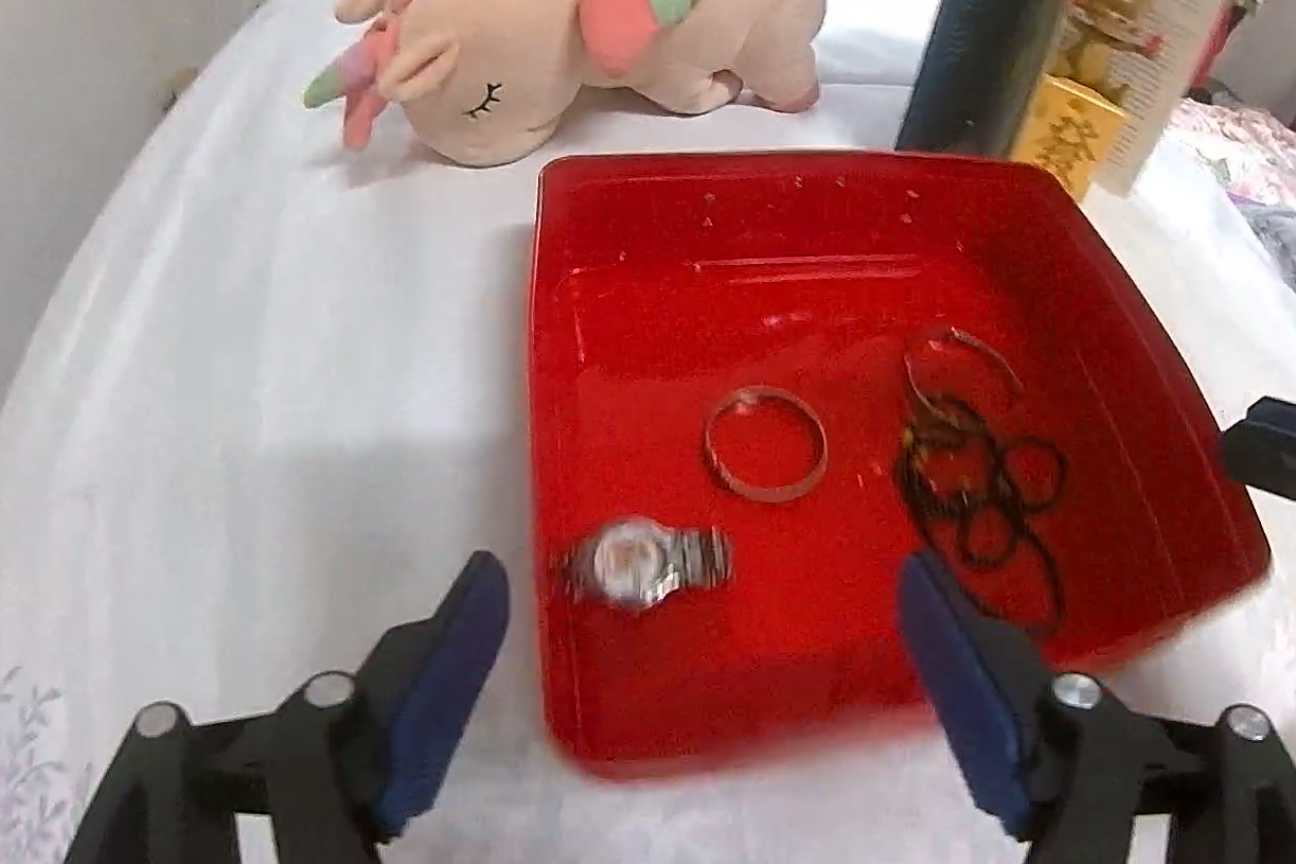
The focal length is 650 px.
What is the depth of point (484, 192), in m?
0.338
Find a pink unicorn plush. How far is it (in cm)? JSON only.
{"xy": [585, 20], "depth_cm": 27.7}
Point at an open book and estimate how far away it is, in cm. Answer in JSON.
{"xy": [1018, 20], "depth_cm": 29.3}
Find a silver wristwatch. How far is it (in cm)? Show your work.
Location: (645, 565)
Endpoints: (572, 587), (721, 534)
Span in pixels = sqrt((721 - 572)^2 + (587 - 534)^2) = 158 px
Actual span: about 5.3 cm
Depth = focal length * actual span / span in pixels = 650 * 5.3 / 158 = 21.8 cm
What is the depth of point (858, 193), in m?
0.290
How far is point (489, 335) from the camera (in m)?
0.279
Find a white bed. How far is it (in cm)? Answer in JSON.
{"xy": [224, 393], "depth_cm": 25.0}
